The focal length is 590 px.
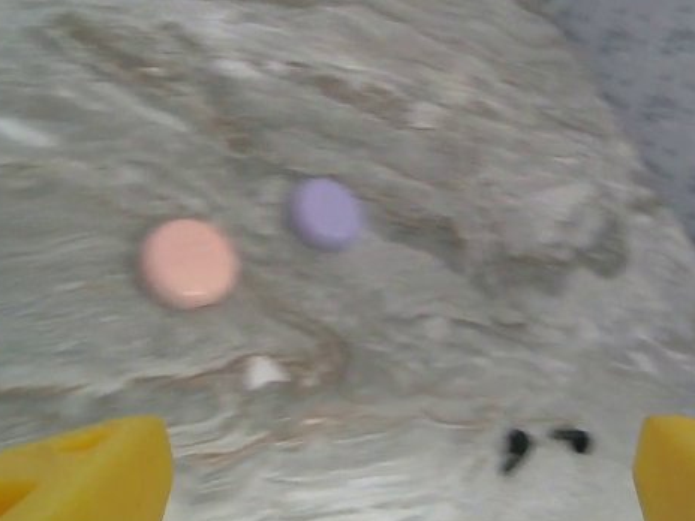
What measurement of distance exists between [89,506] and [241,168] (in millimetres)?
319

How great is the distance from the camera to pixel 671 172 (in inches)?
29.20

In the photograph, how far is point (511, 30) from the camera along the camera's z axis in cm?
68.4

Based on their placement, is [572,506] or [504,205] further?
[504,205]

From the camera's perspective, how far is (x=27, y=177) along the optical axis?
0.307 meters

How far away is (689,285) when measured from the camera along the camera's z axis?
24.60 inches

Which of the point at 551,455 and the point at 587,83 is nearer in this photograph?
the point at 551,455

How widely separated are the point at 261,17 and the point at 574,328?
35.8cm

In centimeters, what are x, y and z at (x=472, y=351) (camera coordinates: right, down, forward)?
(8.8, 6.3, 41.1)

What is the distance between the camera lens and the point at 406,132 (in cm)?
48.5

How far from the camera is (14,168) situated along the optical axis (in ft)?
1.002

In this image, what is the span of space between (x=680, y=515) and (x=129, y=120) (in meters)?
0.345

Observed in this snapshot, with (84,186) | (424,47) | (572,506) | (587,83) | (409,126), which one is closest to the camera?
(84,186)

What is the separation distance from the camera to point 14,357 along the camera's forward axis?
269 mm

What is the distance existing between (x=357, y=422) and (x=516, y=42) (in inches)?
20.64

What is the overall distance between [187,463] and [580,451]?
27.8cm

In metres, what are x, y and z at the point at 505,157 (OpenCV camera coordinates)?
(0.151, -0.098, 0.547)

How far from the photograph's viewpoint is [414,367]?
1.240 ft

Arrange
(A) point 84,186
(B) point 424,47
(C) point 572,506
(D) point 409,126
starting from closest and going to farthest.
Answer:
(A) point 84,186, (C) point 572,506, (D) point 409,126, (B) point 424,47

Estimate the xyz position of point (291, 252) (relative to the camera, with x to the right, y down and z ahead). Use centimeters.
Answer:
(-3.4, -0.5, 37.0)

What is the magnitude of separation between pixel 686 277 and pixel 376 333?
440mm

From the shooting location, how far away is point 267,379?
0.324 m

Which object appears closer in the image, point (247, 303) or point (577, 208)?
point (247, 303)
